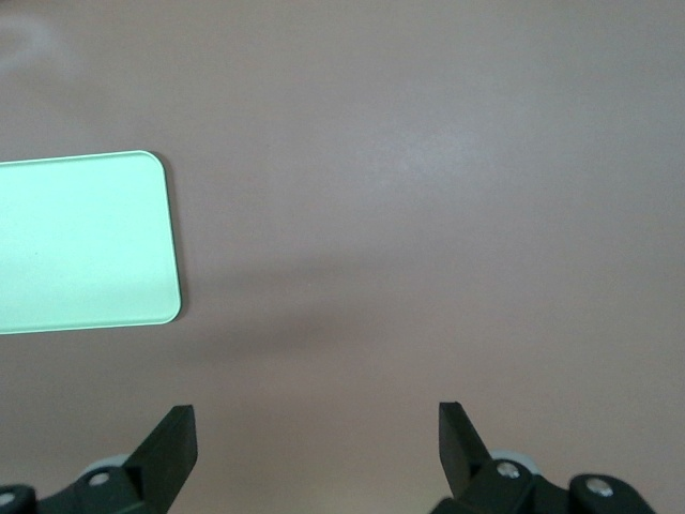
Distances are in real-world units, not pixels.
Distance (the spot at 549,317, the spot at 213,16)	65.9 cm
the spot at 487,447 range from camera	65.5 cm
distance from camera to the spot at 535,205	59.9 cm
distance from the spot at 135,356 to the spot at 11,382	22.2 cm
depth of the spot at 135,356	66.4 cm
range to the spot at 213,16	58.4 cm
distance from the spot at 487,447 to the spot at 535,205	38.5 cm
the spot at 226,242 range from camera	63.0 cm
